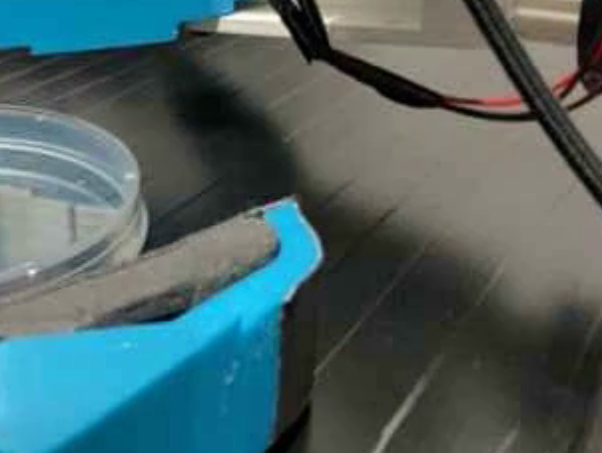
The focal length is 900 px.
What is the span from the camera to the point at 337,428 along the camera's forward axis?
0.170 m

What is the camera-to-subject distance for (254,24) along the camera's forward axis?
0.831 ft

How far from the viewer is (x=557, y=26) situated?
224 millimetres

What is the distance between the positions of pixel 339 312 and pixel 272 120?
11.8 centimetres

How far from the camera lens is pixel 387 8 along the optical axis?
23.6 centimetres

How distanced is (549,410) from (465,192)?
0.312 feet

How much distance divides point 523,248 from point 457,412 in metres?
0.073

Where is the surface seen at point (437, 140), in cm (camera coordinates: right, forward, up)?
(4.4, 30.3, 2.8)

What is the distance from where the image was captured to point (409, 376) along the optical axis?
186mm

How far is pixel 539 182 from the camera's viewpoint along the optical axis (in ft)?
0.910

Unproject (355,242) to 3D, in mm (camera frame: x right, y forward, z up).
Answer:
(14, 233, -4)

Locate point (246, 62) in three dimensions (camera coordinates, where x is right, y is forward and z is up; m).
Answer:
(-0.022, 0.366, 0.067)

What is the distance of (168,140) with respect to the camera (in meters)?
0.284

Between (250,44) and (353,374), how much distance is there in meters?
0.232

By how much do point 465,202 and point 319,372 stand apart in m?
0.095

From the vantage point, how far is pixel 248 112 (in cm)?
31.3

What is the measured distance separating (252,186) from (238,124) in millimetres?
50

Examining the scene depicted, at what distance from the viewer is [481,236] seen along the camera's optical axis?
0.243 m
